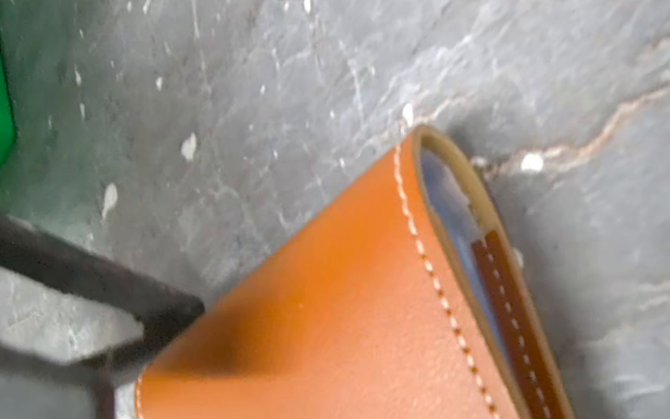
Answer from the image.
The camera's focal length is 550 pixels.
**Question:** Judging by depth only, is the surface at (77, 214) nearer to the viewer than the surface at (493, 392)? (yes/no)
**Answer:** no

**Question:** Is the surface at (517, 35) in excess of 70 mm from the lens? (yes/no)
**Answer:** yes

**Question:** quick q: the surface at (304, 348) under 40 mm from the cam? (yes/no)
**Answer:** no

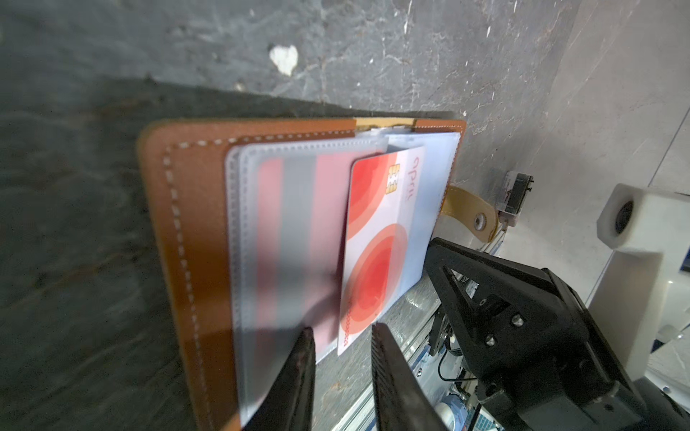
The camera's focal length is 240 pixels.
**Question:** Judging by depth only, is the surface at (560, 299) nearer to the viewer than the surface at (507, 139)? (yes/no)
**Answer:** yes

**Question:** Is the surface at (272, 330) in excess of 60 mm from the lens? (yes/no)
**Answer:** yes

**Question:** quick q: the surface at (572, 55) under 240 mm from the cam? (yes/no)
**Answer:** no

